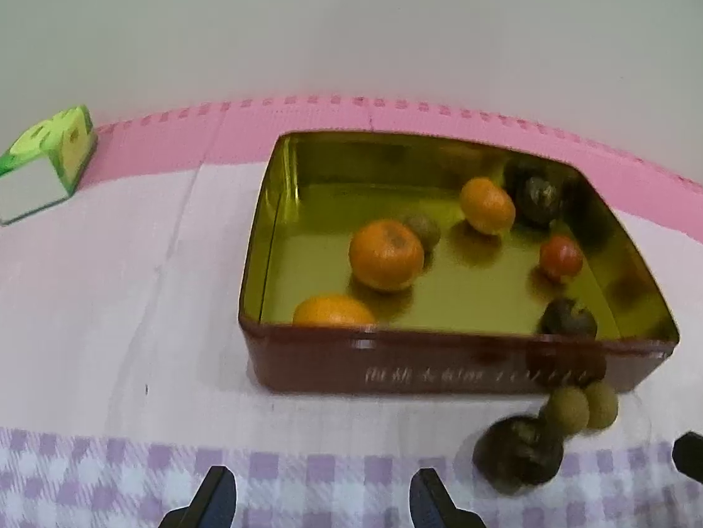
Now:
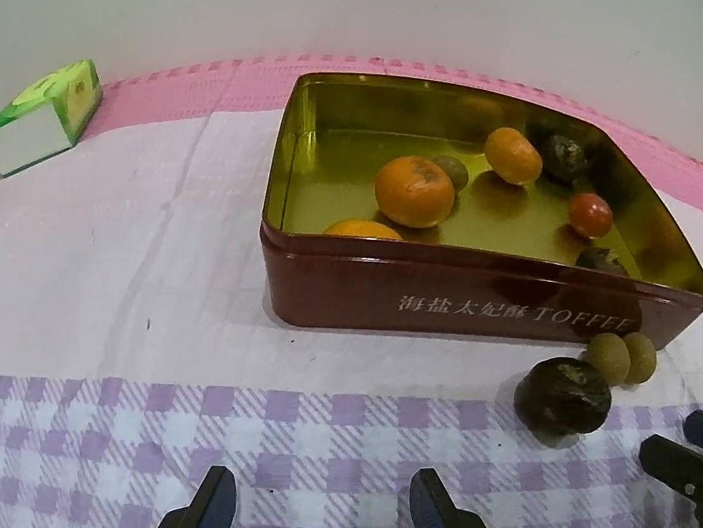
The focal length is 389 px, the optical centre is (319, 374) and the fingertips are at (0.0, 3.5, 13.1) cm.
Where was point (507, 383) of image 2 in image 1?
[468, 439]
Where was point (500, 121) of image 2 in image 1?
[476, 168]
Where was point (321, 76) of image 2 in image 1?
[301, 134]
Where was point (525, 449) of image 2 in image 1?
[481, 499]
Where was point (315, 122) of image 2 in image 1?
[297, 179]
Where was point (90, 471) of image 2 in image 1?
[101, 519]
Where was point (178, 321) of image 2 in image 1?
[173, 386]
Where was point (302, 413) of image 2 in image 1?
[281, 472]
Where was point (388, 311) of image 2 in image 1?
[357, 381]
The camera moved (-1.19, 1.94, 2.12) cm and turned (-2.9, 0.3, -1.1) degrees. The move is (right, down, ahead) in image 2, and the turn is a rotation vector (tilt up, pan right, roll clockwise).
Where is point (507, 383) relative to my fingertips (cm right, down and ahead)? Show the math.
Match in image 1: (468, 439)
Lens distortion: too large to triangulate
Depth by eye ≈ 15.5 cm
Right of the camera ≈ 8.1 cm
Down from the camera ≈ 0.4 cm
From the fingertips = (right, down, depth) - fingertips = (8.1, 0.4, 15.5) - (0.0, 3.5, 13.1) = (8.1, -3.1, 2.4) cm
Is that point where the fingertips would close? no
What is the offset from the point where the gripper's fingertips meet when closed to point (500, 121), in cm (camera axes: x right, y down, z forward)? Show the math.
Match in image 1: (476, 168)
Lens distortion: too large to triangulate
Depth by eye ≈ 21.7 cm
Right of the camera ≈ 13.2 cm
Down from the camera ≈ -18.4 cm
From the fingertips = (right, down, depth) - fingertips = (13.2, -18.4, 21.7) - (0.0, 3.5, 13.1) = (13.2, -21.9, 8.6) cm
Is that point where the fingertips would close? no
